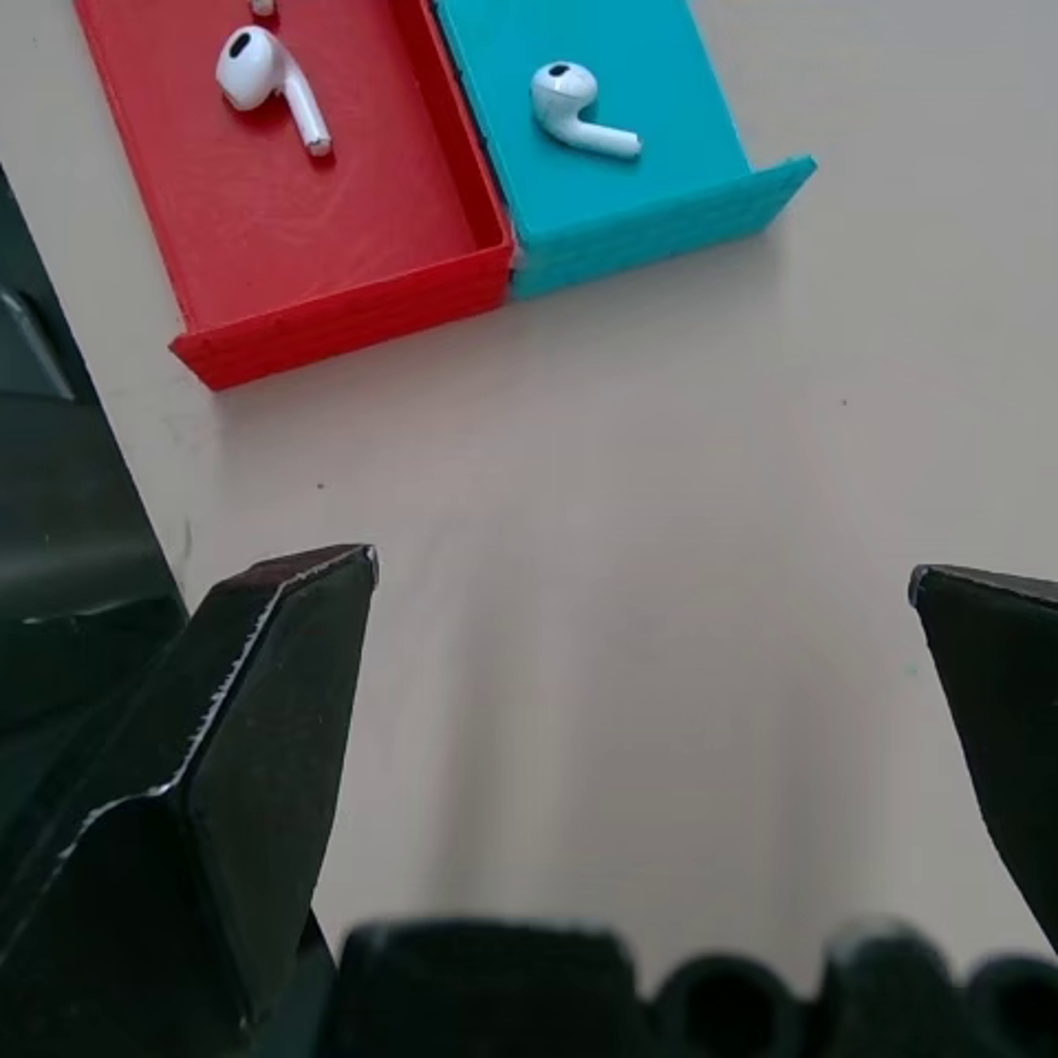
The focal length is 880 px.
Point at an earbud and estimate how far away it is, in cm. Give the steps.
Position in the image: (563, 87)
Endpoints: (543, 67), (606, 154)
Span in the image = √((606 − 543)² + (154 − 67)²) = 107 px
True span ≈ 2.6 cm
Depth = focal length × true span / span in the image = 880 × 2.6 / 107 = 21.4 cm
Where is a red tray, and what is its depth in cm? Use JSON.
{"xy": [303, 258], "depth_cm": 20.5}
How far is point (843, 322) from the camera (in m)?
0.226
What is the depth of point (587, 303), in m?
0.216
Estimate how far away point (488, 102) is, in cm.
21.9
